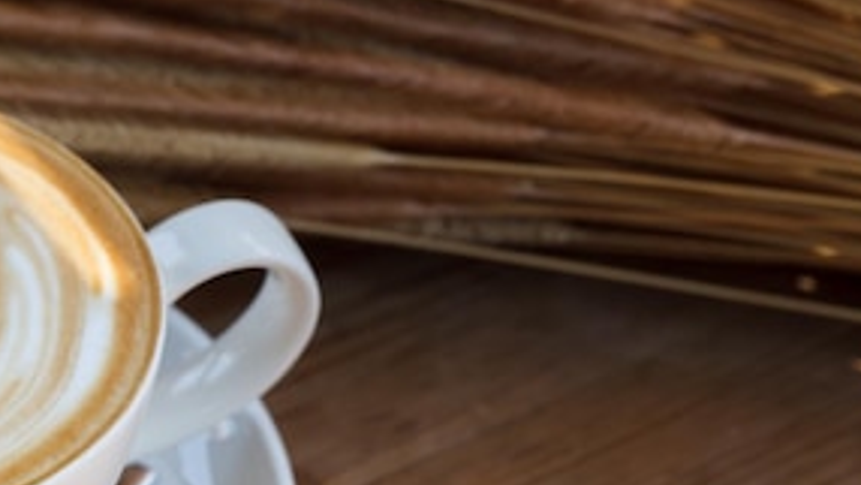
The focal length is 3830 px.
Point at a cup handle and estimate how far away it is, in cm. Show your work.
Location: (245, 335)
Edge pixels: (197, 432), (257, 206)
Size in the image = sqrt((257 - 197)^2 + (432 - 206)^2) = 234 px
Real size ≈ 3.9 cm
Depth = focal length * real size / size in the image = 3830 * 3.9 / 234 = 63.8 cm
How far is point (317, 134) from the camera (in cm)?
68.9
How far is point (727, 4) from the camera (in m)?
0.68
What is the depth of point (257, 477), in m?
0.66
